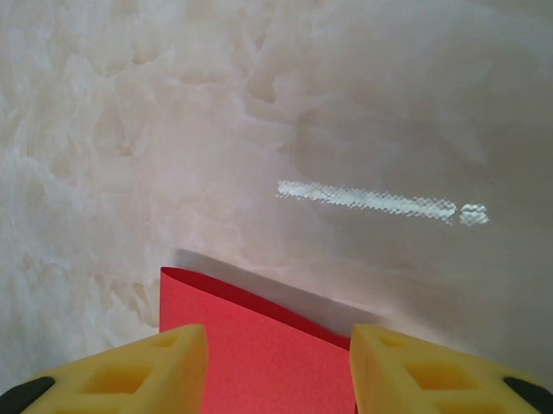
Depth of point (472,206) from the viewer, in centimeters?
9.2 cm

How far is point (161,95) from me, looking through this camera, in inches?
6.2 in

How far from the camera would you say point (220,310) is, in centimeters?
13.8 cm

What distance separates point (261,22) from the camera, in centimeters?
12.6 cm

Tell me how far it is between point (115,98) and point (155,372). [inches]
6.0 in

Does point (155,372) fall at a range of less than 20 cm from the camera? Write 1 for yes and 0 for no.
1

